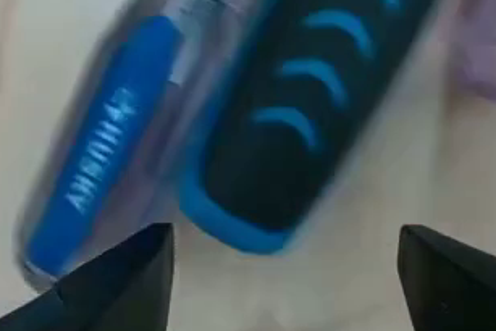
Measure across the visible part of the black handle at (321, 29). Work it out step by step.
True size ~ 2.7 cm
Edge pixels: (275, 2), (393, 72)
Apparent size = sqrt((393 - 275)**2 + (72 - 2)**2) = 137 px
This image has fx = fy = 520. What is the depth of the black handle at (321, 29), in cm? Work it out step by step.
Depth = focal length * true size / apparent size = 520 * 2.7 / 137 = 10.2 cm
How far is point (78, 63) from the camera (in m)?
0.139
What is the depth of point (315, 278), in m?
0.138
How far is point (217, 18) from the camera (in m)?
0.124
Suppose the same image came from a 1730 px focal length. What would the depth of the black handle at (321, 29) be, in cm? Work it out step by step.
Depth = focal length * true size / apparent size = 1730 * 2.7 / 137 = 34.1 cm
